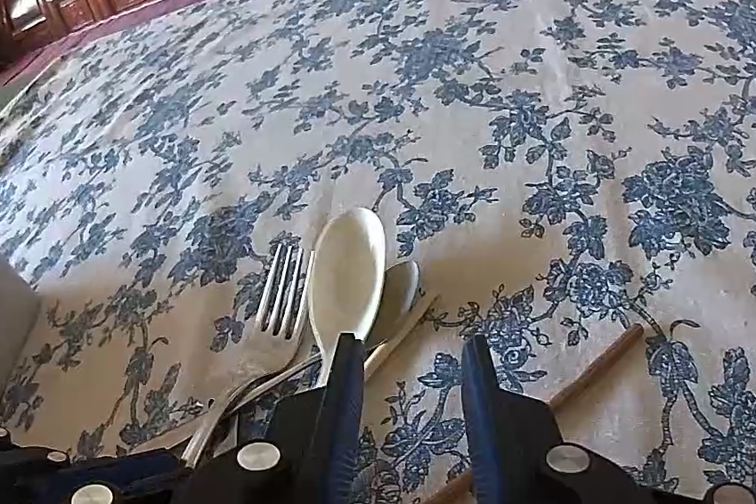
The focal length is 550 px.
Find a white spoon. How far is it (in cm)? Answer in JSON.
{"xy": [343, 287], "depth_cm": 22.1}
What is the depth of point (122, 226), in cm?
32.2
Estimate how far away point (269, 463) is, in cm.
7.6
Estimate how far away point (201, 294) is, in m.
0.255
